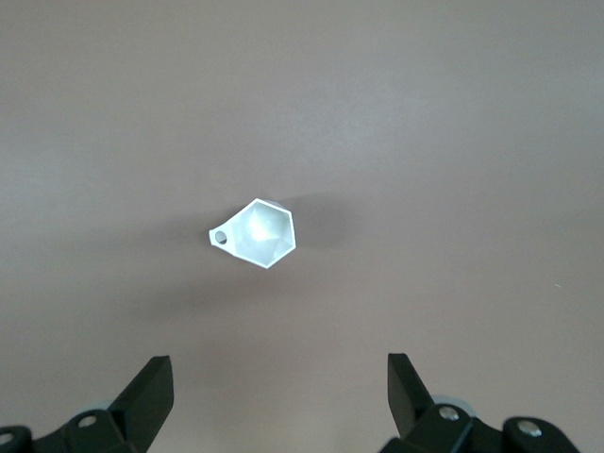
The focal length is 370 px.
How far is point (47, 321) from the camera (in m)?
0.56
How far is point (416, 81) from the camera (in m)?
0.50
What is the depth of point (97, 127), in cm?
50.9
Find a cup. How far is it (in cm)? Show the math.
Position in the image: (254, 234)
Edge pixels: (231, 255), (291, 213)
Apparent span = √((291 - 231)² + (255 - 213)²) = 73 px
Physical span ≈ 10.1 cm
Distance from the camera = focal length × physical span / apparent span = 370 × 10.1 / 73 = 51.2 cm
